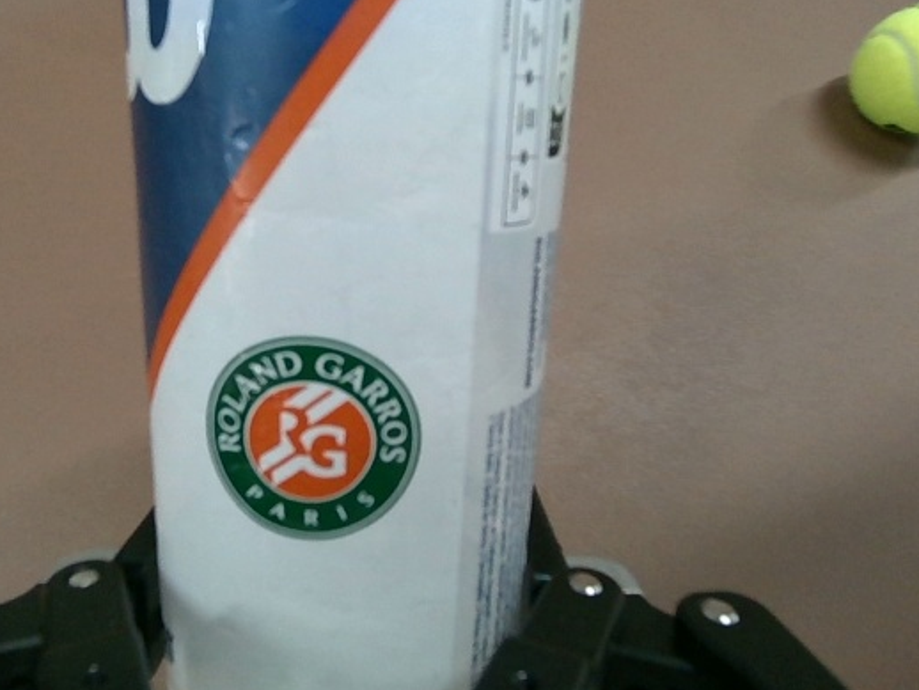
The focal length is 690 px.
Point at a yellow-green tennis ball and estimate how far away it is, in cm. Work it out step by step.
Pixel: (907, 64)
Edge pixels: (904, 9), (904, 130)
Apparent size = 130 - 9 = 121 px
Physical size ≈ 5.9 cm
Distance = focal length * physical size / apparent size = 690 * 5.9 / 121 = 33.6 cm
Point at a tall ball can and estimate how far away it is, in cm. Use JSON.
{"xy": [353, 16], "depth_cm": 7.7}
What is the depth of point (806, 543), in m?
0.28
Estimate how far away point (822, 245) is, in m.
0.34
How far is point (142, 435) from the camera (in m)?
0.29
